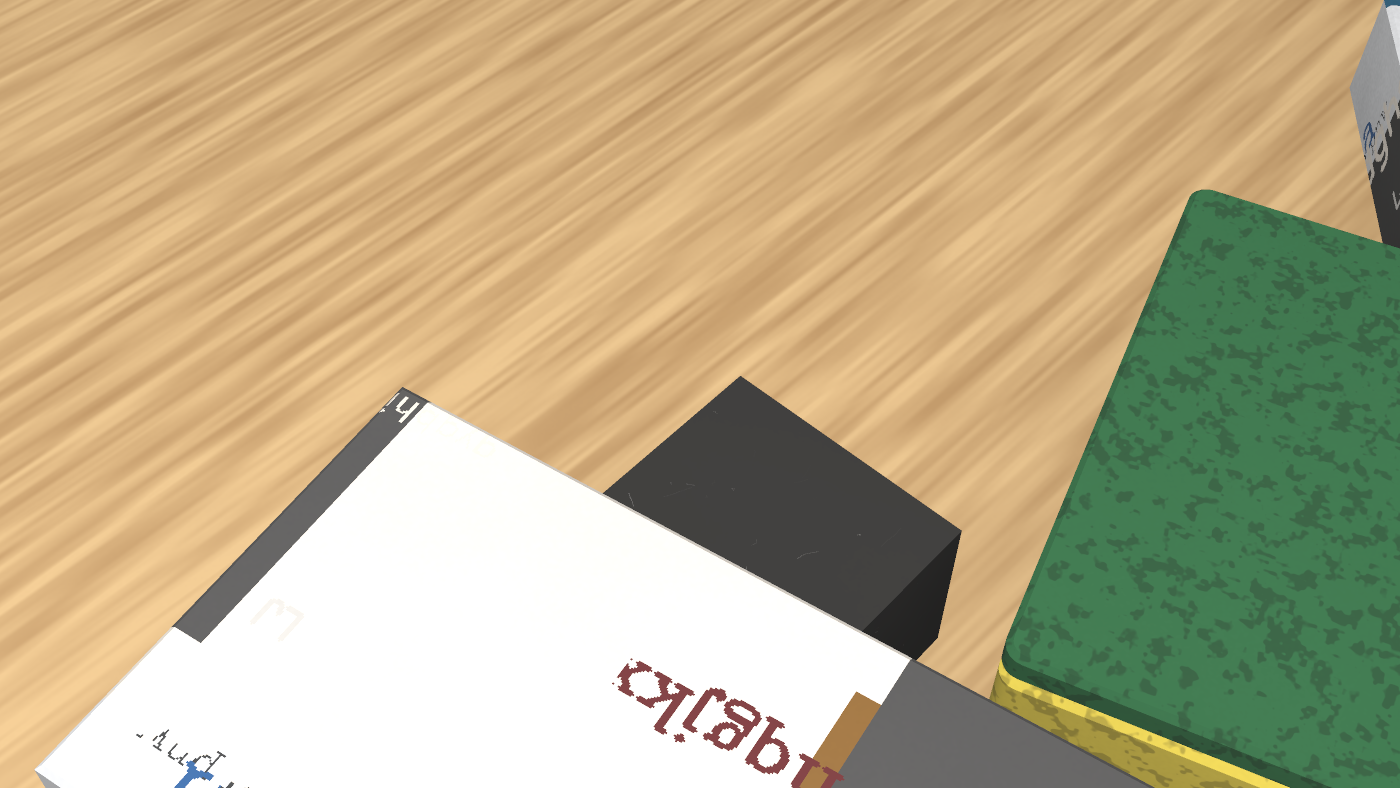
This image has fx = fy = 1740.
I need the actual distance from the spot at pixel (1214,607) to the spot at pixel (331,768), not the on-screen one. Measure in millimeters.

130 mm

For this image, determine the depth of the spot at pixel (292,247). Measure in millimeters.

347 mm

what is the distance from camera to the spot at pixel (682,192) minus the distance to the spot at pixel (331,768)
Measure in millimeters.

163 mm

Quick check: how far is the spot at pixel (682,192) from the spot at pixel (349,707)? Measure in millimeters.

180 mm

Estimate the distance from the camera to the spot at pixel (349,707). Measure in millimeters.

200 mm

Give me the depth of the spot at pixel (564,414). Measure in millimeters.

322 mm

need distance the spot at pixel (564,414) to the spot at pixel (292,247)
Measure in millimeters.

70 mm

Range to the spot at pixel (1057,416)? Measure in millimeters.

323 mm

